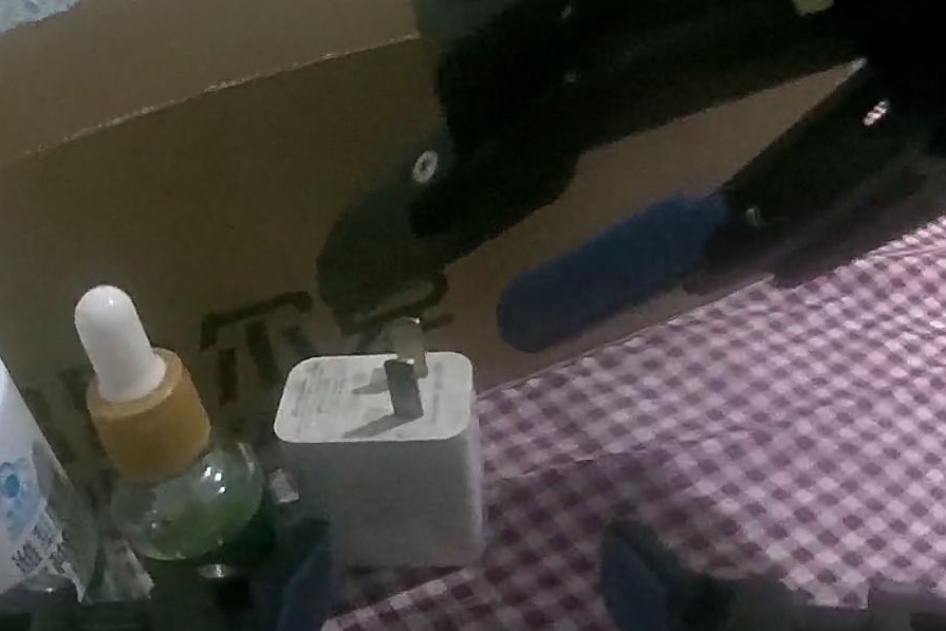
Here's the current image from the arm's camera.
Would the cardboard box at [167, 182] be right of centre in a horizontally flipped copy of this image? yes
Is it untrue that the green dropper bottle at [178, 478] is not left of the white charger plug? yes
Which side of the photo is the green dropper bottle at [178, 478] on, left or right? left
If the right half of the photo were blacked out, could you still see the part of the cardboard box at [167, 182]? yes
